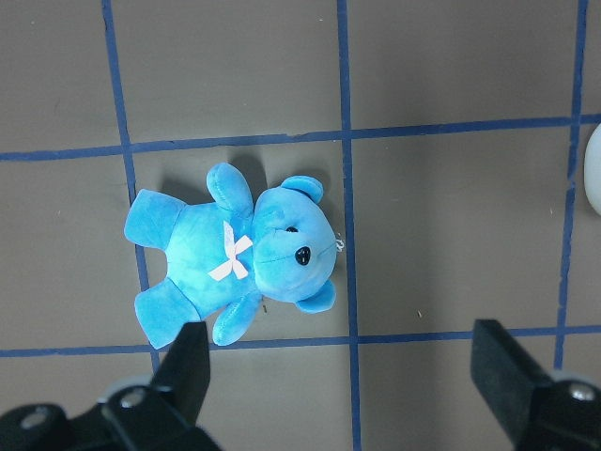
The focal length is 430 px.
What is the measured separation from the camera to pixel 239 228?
42.3cm

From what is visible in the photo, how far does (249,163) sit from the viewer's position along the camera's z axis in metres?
0.466

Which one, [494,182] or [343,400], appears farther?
[343,400]

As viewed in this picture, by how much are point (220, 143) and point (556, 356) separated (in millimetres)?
444

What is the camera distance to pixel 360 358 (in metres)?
0.495

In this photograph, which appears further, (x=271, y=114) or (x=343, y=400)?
(x=343, y=400)

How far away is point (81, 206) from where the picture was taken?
47.9cm

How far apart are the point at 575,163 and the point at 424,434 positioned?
346 millimetres

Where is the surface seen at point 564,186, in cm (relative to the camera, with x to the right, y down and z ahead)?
(27.8, -4.1, 46.3)

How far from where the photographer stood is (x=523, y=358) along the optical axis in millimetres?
119

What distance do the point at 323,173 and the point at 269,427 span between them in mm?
304

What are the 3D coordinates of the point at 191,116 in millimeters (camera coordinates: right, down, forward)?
(-121, -114, 461)

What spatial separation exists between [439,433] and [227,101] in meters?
0.445

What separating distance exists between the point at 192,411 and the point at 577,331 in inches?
19.68

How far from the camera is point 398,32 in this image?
44.4 centimetres

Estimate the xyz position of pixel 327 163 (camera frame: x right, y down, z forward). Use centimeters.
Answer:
(2.4, -6.6, 46.5)

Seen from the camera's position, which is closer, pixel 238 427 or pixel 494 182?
pixel 494 182

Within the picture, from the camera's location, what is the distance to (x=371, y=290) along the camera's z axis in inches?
19.06

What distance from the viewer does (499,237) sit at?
0.472 m

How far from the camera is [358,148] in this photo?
46.2cm

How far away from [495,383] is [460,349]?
0.392m
